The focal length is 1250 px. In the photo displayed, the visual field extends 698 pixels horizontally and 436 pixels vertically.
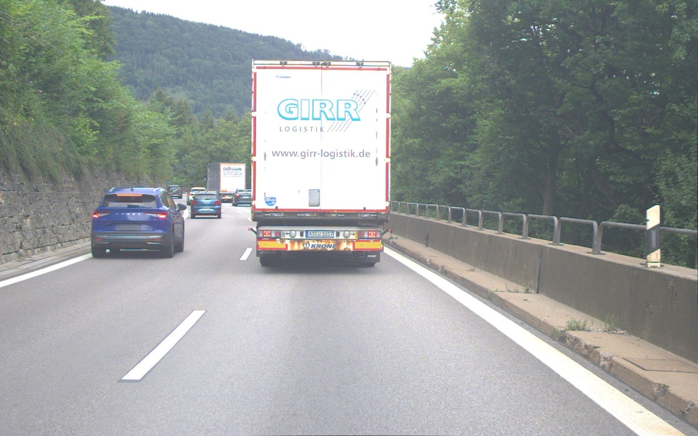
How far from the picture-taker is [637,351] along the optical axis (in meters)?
11.5

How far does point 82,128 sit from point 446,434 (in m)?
29.7

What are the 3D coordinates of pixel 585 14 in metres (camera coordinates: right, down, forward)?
(7.26, -6.00, 37.83)

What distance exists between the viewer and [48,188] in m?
29.8

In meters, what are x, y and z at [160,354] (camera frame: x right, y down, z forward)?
(-1.74, 1.30, 11.61)

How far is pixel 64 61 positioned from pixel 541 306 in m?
21.6

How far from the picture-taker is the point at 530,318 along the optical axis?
49.5 feet

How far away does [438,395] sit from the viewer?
9.59 metres

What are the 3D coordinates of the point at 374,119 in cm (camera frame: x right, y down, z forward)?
(49, -166, 2213)

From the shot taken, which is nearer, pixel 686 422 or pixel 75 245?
pixel 686 422

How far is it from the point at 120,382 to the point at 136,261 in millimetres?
17036

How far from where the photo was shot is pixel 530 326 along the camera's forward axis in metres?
14.4

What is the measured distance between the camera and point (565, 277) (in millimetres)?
16750

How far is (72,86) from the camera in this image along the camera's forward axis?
34.8 metres

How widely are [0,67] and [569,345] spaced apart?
1639 centimetres

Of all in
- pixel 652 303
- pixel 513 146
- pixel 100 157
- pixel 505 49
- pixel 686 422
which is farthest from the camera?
pixel 513 146

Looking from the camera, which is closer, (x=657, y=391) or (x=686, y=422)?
(x=686, y=422)

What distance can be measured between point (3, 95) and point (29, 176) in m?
1.98

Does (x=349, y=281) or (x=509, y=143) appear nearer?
(x=349, y=281)

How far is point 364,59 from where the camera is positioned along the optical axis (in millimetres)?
22142

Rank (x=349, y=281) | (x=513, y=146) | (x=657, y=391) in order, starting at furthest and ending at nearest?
(x=513, y=146), (x=349, y=281), (x=657, y=391)

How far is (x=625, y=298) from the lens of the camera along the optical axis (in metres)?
13.4

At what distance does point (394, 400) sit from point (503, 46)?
34249 mm
